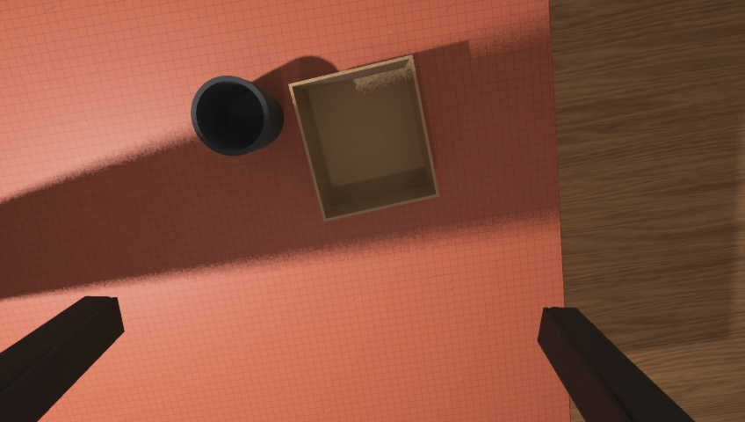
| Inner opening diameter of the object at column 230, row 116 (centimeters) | 6 |
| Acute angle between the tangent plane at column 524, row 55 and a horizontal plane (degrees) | 0 |
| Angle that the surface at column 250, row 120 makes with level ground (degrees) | 0 |
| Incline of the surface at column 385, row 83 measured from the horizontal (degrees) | 0 |
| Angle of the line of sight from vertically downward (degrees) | 12 |
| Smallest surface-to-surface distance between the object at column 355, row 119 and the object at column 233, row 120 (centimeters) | 2 |
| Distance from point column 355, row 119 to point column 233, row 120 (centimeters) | 12 |
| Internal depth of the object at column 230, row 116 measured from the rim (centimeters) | 7 |
